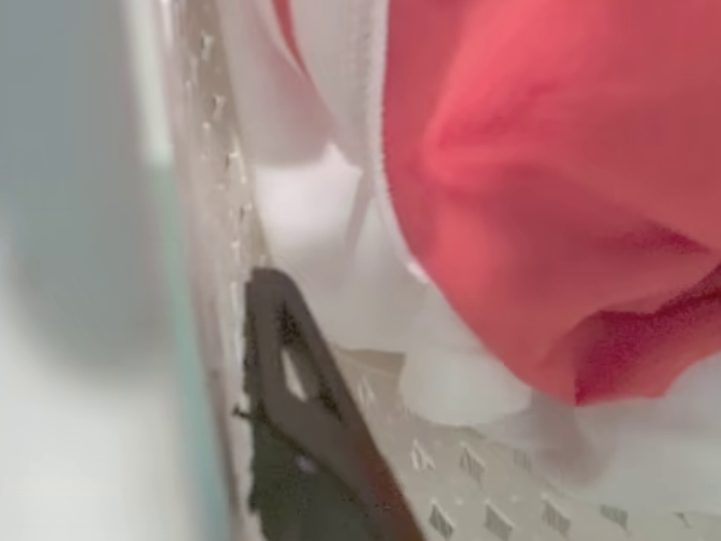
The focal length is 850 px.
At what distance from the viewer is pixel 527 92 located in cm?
14.0

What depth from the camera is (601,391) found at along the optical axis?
0.182 metres

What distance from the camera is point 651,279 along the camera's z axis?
6.76 inches

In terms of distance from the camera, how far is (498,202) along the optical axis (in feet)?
0.489

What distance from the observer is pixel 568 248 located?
0.161 metres

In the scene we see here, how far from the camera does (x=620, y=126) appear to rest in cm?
14.7

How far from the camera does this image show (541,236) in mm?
158

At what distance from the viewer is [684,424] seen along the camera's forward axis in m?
0.199
